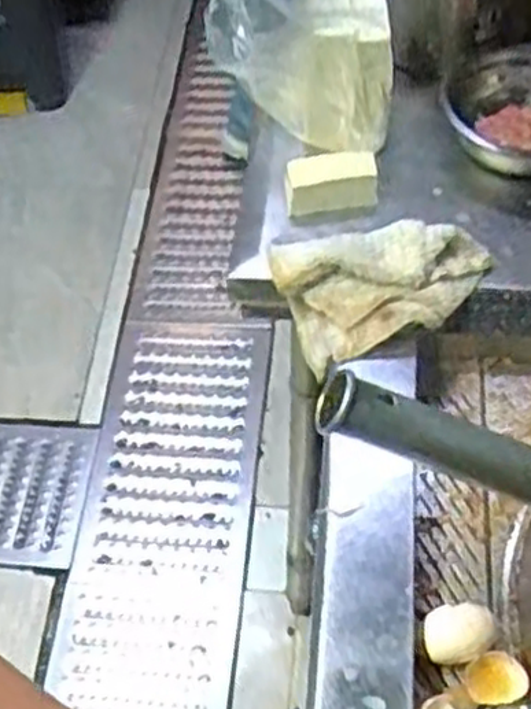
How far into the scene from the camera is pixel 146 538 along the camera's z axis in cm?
153.3

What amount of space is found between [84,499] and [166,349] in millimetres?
359

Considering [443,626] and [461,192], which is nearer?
[443,626]

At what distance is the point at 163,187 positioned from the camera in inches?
83.03

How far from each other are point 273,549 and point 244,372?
391 millimetres

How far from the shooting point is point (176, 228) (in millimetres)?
2013

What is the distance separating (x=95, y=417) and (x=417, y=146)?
3.058ft

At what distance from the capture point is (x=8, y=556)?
149.9 centimetres

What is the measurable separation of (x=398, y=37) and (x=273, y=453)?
31.91 inches

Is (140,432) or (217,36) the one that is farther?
(140,432)

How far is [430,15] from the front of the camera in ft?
3.247

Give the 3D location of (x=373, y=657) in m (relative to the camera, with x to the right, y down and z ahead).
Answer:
(0.073, 0.202, 0.593)

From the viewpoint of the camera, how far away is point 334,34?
863mm

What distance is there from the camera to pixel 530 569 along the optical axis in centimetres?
69.2

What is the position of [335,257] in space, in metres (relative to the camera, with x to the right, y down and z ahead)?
(0.057, -0.077, 0.794)

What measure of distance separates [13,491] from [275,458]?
466 millimetres

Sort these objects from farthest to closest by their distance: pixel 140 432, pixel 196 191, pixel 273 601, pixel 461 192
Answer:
pixel 196 191
pixel 140 432
pixel 273 601
pixel 461 192

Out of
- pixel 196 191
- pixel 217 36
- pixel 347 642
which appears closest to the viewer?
pixel 347 642

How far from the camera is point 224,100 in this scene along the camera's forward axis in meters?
2.265

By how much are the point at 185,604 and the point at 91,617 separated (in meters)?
0.154

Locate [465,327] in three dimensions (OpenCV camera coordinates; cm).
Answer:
(17.0, -2.0, 81.2)

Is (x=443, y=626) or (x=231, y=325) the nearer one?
(x=443, y=626)

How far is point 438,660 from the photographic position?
0.627 m
